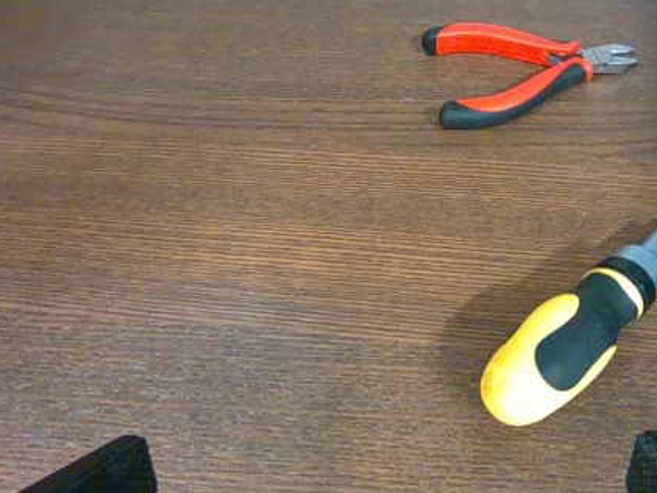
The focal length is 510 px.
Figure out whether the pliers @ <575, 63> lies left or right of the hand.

Right

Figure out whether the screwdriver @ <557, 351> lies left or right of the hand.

Right

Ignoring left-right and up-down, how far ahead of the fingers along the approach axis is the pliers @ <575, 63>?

20.5 centimeters

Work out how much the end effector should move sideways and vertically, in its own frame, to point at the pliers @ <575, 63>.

Right by 9.0 centimeters and up by 6.0 centimeters

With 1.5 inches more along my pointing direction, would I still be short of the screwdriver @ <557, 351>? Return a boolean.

True

